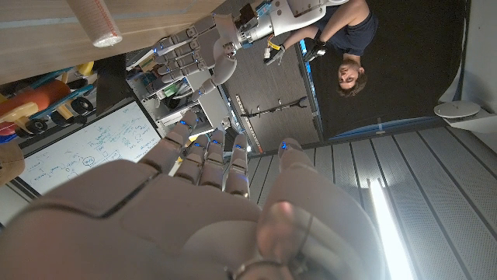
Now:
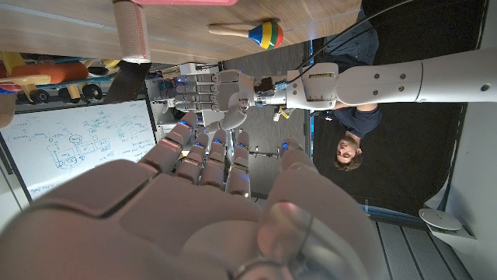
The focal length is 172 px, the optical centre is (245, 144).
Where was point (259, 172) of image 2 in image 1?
[267, 130]
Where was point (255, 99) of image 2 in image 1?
[240, 38]
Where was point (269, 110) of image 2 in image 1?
[258, 65]
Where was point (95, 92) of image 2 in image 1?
[85, 105]
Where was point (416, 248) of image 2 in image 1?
[436, 145]
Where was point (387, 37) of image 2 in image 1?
out of view
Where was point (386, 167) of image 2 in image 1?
[393, 78]
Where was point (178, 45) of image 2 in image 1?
[144, 18]
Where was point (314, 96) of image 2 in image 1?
[301, 9]
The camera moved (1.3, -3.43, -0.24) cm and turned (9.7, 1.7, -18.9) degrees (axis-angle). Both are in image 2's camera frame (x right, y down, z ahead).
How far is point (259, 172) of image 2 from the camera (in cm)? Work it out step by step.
In image 1: (267, 130)
Lens distortion: small
With the camera's turn undone = (267, 130) rotated by (-9.7, -1.7, 18.9) degrees = (261, 166)
Disparity in y = 166 - 172 = -6 px, too small to triangulate
Depth ~ 213.9 cm
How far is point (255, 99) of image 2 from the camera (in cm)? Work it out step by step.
In image 1: (240, 38)
Lens distortion: small, but non-square pixels can throw off triangulation
Depth ~ 38.4 cm
